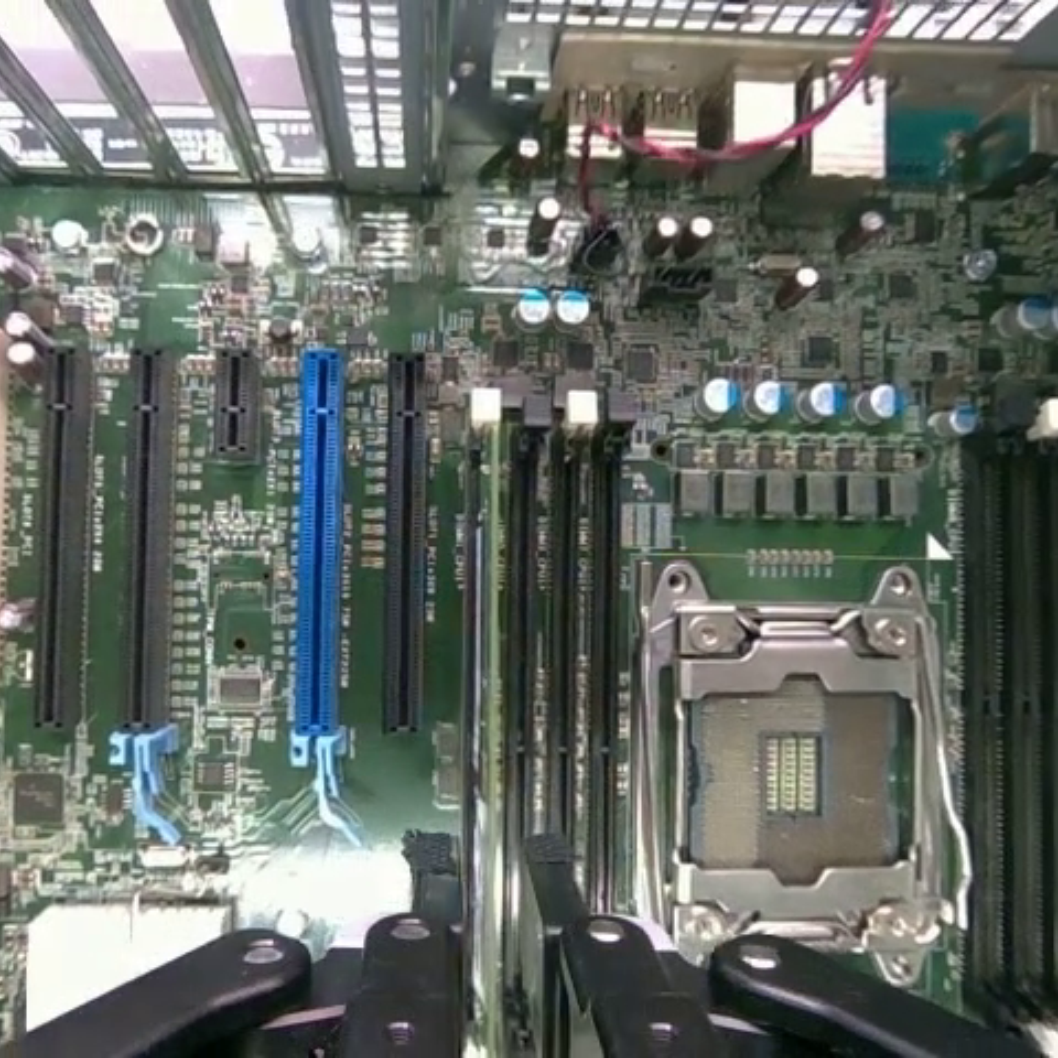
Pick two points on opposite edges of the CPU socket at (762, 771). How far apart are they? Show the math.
Real span ~ 7.8 cm
Edge pixels: (634, 767), (951, 777)
Span in the image = sqrt((951 - 634)**2 + (777 - 767)**2) = 317 px
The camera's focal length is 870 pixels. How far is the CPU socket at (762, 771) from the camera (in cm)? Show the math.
Depth = focal length * real span / span in the image = 870 * 7.8 / 317 = 21.4 cm
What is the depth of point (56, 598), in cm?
20.5
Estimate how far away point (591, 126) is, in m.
0.201
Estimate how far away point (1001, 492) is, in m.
0.217
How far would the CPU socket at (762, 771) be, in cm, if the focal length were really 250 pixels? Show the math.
Depth = focal length * real span / span in the image = 250 * 7.8 / 317 = 6.2 cm
